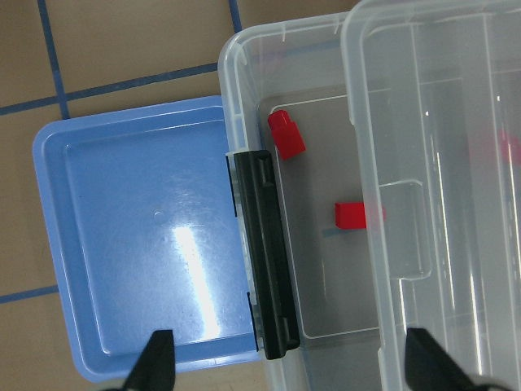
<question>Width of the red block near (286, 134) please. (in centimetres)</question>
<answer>3</answer>
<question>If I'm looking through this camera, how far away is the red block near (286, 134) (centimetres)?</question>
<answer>45</answer>
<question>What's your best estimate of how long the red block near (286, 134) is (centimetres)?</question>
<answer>6</answer>
